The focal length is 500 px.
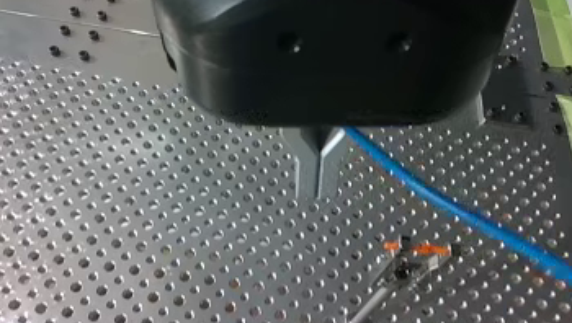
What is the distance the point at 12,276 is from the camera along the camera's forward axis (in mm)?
384

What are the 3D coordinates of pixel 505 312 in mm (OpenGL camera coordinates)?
(182, -125, -415)

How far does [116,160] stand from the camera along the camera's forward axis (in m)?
0.450

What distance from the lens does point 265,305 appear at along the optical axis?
39.4 centimetres

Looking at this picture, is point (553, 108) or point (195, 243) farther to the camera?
point (553, 108)

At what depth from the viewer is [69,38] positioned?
1.700 feet

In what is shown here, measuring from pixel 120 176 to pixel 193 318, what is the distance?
0.144 m

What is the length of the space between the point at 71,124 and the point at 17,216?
0.097 meters

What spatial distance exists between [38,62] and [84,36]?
55 mm

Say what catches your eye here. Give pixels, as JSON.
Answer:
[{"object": "clip", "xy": [417, 250]}, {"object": "cable", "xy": [451, 211]}]

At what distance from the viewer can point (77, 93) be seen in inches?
18.94

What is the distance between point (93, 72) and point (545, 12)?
54.3 centimetres

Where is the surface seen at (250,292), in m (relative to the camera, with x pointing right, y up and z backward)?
(-0.028, -0.106, -0.398)

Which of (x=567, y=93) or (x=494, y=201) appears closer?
(x=494, y=201)

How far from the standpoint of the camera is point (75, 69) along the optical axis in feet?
1.632

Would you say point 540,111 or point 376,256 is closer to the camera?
point 376,256

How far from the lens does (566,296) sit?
42.9 centimetres

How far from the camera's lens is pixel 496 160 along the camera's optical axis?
498 mm
